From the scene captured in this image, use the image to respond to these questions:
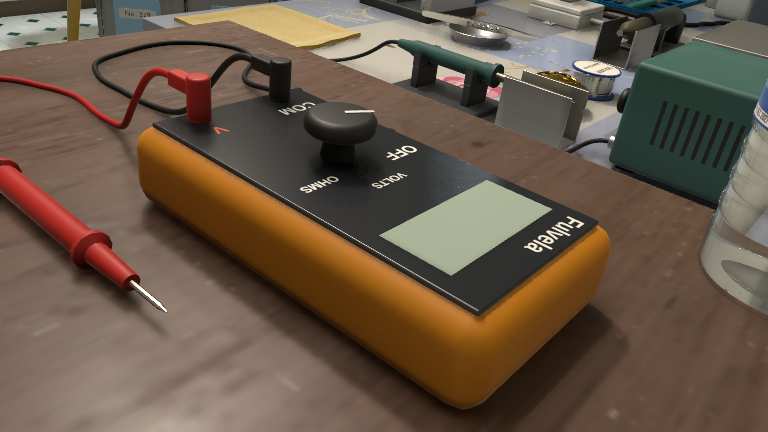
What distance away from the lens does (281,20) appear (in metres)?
0.81

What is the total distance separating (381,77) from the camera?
26.48 inches

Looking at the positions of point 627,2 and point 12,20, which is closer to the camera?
point 627,2

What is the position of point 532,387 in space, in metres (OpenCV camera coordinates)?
(0.043, 0.050, 0.190)

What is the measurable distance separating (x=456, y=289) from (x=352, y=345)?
0.04 m

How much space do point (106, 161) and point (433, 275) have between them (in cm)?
17.4

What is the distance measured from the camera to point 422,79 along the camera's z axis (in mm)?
634

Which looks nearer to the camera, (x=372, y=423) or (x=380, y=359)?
(x=372, y=423)

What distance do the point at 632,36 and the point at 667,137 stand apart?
14.59 inches

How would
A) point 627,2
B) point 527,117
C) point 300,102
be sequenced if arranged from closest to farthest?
point 300,102
point 527,117
point 627,2

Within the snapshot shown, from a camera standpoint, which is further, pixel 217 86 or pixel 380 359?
pixel 217 86

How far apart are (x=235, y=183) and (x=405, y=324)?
3.06 inches

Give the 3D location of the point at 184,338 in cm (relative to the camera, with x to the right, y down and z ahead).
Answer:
(-5.9, 3.6, 19.1)

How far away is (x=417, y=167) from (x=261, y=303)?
2.84 inches

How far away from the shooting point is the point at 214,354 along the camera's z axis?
0.19 meters

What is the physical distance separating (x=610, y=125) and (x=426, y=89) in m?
0.18

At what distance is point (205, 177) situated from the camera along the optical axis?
0.718ft

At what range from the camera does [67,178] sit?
26.4 cm

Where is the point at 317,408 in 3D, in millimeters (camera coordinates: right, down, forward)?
(-18, 52, 174)

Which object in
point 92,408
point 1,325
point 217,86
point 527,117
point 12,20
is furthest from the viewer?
point 12,20

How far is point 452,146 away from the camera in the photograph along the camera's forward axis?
0.34 m

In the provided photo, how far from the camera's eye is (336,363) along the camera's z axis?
190mm

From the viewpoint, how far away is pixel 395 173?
22.6 centimetres
